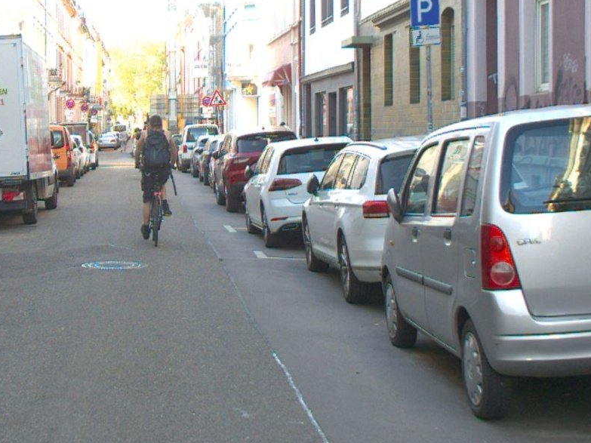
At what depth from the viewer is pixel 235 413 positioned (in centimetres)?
682

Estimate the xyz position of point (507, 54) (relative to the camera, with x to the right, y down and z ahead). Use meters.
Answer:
(3.25, -2.46, 19.15)

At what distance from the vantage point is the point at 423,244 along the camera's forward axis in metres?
8.29

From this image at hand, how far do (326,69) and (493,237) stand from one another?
30.1 meters

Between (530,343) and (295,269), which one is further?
(295,269)

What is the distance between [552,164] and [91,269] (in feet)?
24.9

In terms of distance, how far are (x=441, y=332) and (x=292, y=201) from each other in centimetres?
918

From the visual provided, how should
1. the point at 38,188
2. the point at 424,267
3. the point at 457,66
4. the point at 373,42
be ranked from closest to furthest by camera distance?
the point at 424,267 < the point at 457,66 < the point at 38,188 < the point at 373,42

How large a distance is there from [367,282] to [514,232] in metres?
5.07

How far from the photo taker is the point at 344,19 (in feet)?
112

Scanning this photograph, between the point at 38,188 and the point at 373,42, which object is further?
the point at 373,42

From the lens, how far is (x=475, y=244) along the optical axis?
23.3 feet

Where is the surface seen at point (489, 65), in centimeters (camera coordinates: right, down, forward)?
(328, -254, 2108)

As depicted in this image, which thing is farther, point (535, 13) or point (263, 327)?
point (535, 13)

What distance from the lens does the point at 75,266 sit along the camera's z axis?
1368cm

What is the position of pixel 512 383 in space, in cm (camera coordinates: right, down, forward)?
(118, 83, 693)

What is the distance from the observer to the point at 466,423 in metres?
6.89

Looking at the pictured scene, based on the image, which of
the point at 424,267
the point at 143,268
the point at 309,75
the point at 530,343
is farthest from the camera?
the point at 309,75

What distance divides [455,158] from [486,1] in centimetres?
1412

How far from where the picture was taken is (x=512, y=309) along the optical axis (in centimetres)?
672

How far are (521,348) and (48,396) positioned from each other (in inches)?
105

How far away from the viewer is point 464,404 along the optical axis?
724cm

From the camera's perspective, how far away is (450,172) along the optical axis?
7874 millimetres
